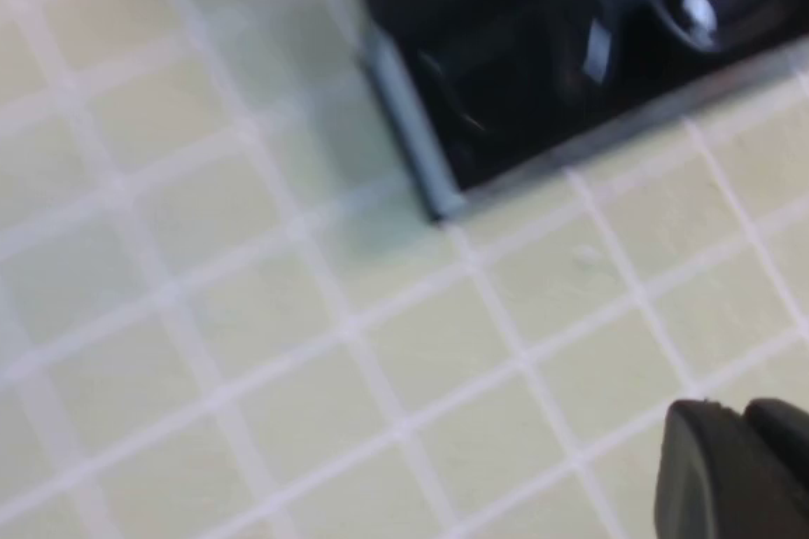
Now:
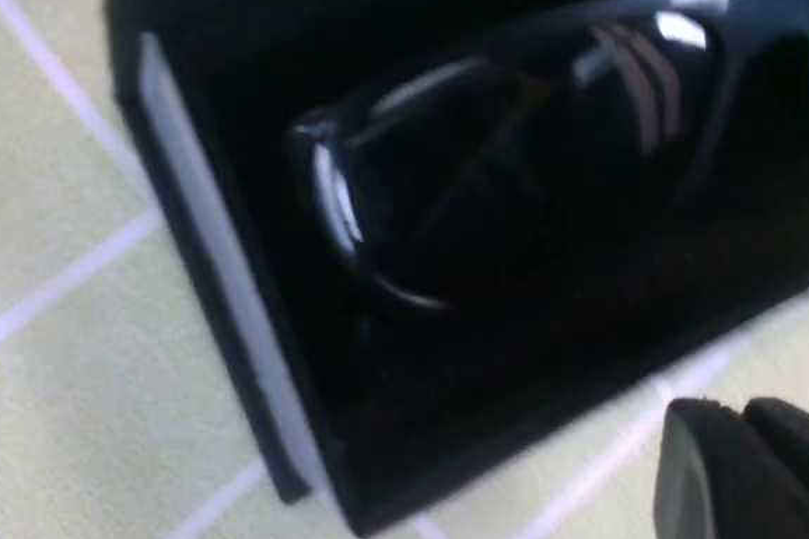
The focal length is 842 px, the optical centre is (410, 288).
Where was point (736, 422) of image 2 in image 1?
on the gripper
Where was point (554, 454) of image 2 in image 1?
[532, 217]
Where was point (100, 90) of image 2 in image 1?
[352, 18]
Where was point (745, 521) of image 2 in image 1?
on the gripper
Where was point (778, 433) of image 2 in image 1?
on the gripper
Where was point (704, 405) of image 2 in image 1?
on the gripper
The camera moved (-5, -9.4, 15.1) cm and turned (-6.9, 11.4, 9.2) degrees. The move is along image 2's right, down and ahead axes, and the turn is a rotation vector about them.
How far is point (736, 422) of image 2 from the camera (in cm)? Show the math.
In image 1: it moves with the camera, so can't triangulate
Depth: about 10.3 cm
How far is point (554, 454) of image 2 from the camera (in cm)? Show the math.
In image 1: (532, 217)
Lens distortion: small
With the camera's turn undone = (532, 217) rotated by (6.9, -11.4, -9.2) degrees = (343, 109)
Shift in y = 109 - 454 = -345 px
Pixels from centre = 109 - 288 = -179 px
Depth = (focal length * move down - pixels from centre * move ahead) / shift = (842 * (-9.4) - (-179) * 15.1) / (-345) = (-7914.8 - (-2702.9)) / (-345) = -5211.9 / (-345) = 15.1 cm
